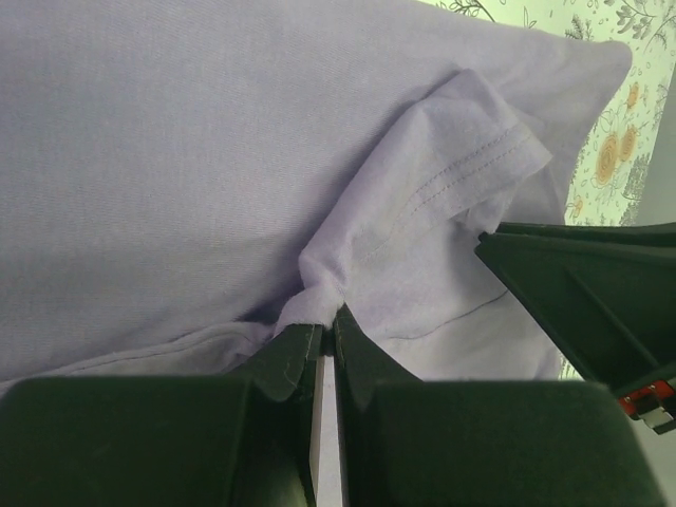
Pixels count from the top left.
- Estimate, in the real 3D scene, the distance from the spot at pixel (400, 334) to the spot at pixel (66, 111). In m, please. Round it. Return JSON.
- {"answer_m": 0.15}
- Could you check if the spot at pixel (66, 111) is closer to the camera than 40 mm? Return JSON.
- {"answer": false}
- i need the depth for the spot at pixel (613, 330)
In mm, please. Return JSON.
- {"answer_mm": 164}
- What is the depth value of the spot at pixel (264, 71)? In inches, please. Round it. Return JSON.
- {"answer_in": 5}
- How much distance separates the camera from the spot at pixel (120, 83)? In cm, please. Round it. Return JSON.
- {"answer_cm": 10}
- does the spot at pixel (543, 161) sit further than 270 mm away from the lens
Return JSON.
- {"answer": false}
